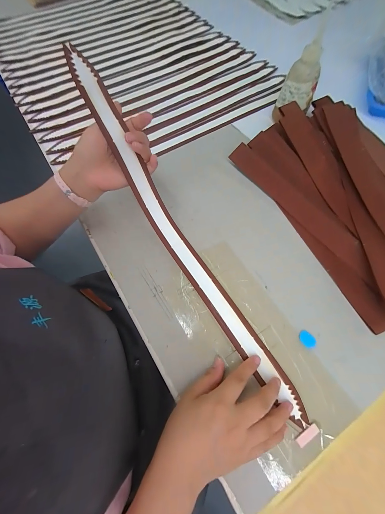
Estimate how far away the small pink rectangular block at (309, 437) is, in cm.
24.8
